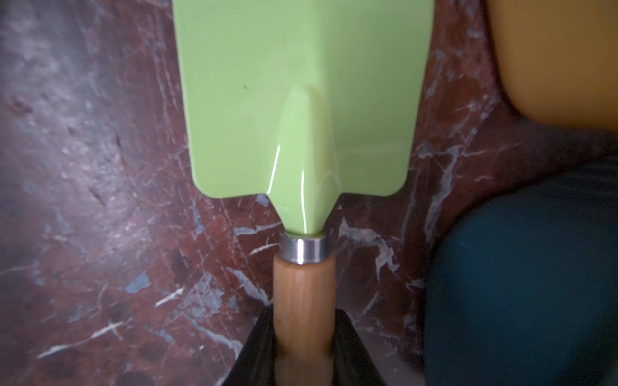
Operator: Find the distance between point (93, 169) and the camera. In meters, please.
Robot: About 0.064 m.
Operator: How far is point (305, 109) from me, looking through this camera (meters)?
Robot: About 0.065 m.
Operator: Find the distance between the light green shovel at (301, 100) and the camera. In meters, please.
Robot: About 0.065 m.
